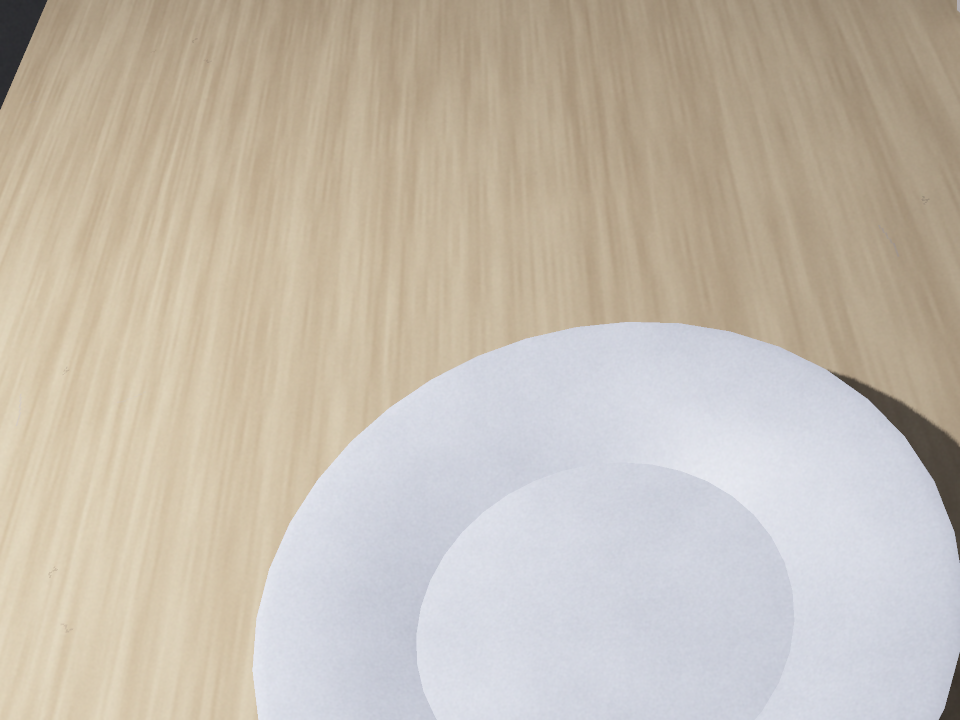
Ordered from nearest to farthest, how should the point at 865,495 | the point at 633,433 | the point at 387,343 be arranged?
the point at 865,495 → the point at 633,433 → the point at 387,343

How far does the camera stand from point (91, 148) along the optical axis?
0.467 meters

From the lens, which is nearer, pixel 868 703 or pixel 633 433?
pixel 868 703

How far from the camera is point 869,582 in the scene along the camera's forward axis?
0.832 ft

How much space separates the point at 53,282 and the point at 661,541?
23.3 centimetres

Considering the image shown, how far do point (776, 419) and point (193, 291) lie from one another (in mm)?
192

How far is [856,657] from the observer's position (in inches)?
9.62

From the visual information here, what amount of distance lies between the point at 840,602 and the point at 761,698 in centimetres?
2.5

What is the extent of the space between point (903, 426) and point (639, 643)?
8.1cm

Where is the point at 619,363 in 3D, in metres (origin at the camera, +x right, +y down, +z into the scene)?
(0.034, 0.001, 0.307)

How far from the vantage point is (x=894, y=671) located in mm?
237

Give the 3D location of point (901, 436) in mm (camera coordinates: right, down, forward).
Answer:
(89, 16, 268)

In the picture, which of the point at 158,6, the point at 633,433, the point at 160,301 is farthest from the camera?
the point at 158,6

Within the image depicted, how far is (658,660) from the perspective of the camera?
26.3cm

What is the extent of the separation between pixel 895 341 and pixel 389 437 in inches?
4.91

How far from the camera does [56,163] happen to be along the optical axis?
0.467 m

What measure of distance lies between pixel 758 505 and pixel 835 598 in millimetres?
31

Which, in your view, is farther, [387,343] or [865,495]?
[387,343]

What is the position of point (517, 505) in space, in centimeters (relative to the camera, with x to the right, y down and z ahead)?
(0.9, 3.4, 30.0)

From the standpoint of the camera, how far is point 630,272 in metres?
0.349

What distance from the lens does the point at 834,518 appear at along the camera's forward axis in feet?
0.877

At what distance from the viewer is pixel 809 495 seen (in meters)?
0.274
